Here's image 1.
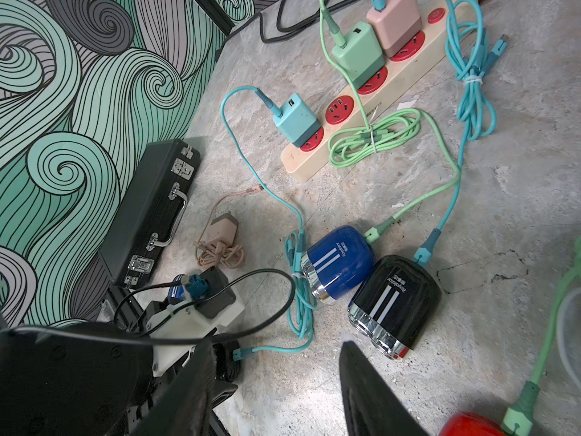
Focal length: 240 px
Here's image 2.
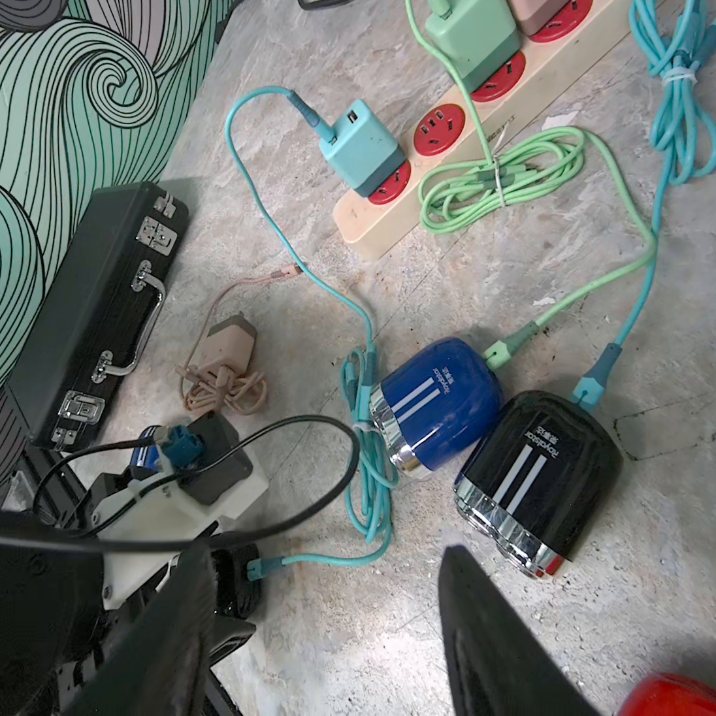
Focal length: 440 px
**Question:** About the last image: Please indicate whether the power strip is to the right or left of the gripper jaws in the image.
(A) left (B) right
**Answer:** B

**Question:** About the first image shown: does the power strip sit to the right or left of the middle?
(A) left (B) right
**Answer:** B

